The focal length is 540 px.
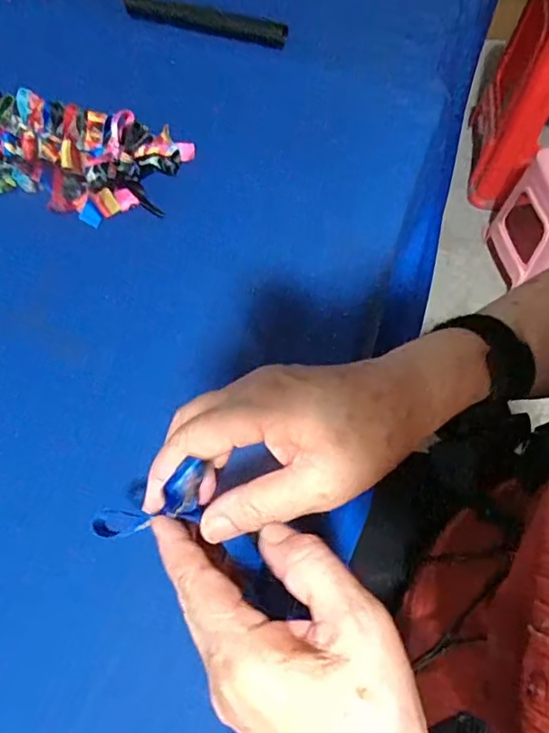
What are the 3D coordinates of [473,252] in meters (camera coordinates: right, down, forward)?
(0.527, -0.301, 1.433)

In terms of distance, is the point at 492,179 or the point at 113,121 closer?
the point at 113,121

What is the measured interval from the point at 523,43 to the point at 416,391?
1475 mm

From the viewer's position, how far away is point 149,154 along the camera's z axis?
0.551 metres

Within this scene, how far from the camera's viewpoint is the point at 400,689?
0.216m

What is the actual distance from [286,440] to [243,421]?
2.4 cm

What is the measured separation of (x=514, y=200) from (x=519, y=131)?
50.4 centimetres

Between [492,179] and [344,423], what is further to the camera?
[492,179]

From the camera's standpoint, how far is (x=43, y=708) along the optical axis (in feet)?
1.419

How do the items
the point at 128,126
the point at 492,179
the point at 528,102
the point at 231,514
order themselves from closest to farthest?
the point at 231,514 → the point at 128,126 → the point at 528,102 → the point at 492,179

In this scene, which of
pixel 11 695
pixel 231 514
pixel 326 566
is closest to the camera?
pixel 326 566

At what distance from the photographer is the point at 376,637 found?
8.75 inches

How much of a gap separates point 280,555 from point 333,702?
62mm

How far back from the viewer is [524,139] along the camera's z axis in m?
1.705

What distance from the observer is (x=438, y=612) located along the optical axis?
1.298 ft

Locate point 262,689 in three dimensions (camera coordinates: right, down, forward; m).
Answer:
(-0.005, 0.125, 0.213)

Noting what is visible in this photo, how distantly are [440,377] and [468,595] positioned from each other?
194mm

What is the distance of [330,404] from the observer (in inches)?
10.28

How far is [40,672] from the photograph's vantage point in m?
0.449

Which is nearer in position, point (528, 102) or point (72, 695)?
point (72, 695)

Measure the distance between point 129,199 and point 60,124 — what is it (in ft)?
0.428

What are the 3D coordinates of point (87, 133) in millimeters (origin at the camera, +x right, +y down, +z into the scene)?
(-193, -240, 551)

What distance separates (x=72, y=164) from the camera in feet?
1.691
